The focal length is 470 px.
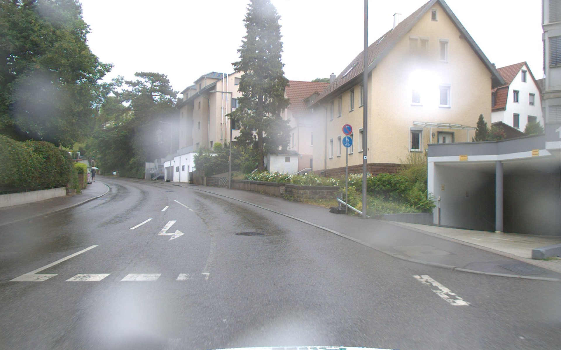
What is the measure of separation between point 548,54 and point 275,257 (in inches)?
660

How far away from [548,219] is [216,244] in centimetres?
2198

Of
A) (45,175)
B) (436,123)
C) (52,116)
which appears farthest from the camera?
(436,123)

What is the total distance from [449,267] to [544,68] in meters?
15.8

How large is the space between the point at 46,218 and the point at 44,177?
5539 mm

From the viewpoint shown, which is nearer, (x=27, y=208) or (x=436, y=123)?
(x=27, y=208)

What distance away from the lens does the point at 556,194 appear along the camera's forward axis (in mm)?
25534

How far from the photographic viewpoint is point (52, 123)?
79.4 feet

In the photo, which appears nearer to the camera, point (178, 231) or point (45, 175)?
point (178, 231)

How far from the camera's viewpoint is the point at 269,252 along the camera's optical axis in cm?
950

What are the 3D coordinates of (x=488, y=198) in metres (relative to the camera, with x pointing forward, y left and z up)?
(24.21, -10.41, -1.28)

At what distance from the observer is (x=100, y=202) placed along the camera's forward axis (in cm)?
2523

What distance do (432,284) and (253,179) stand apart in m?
30.5

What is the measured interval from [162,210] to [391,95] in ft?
55.1

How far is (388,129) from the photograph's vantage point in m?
30.0

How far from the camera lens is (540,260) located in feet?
26.5

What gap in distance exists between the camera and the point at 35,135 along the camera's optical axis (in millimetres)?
27530

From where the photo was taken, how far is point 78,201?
2411cm

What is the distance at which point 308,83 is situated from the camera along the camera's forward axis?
53.5 metres

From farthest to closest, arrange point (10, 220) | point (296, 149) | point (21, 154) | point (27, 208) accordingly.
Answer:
1. point (296, 149)
2. point (27, 208)
3. point (21, 154)
4. point (10, 220)

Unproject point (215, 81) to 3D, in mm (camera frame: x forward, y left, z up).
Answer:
(67757, 10051, 12380)

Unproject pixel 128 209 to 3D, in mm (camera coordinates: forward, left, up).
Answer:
(20658, 6860, -1577)

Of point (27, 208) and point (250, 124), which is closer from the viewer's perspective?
point (27, 208)
